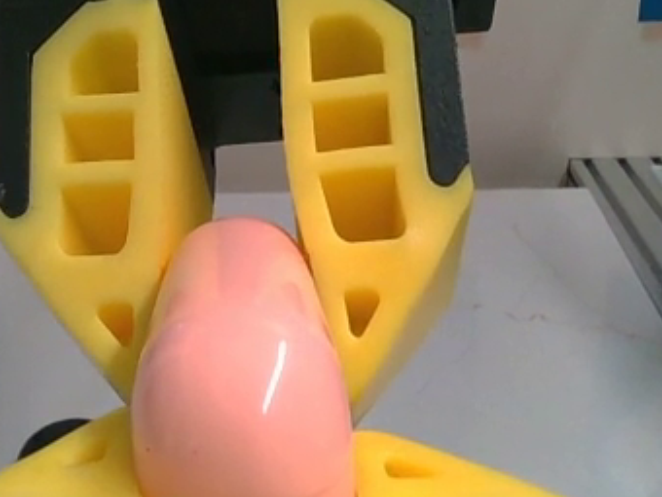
Q1. please estimate depth for pixel (34, 45)
A rough figure will do.
A1. 4 inches

Q2. Tell me the distance between the camera and pixel (647, 367). A rough figure will do.
A2. 18 inches

Q3. Please report the distance between the lens and pixel (571, 299). A rough figure will do.
A3. 21 inches

Q4. Tell me which of pixel (647, 283) and pixel (349, 355) is more distant from the lens.
A4. pixel (647, 283)

Q5. How much distance separates the camera from pixel (328, 277)? A rough figure will do.
A5. 4 inches

Q6. Find the depth of pixel (365, 460). A rough figure will do.
A6. 3 inches

Q7. need distance pixel (34, 45) to pixel (647, 283)
A rough figure will do.
A7. 20 inches

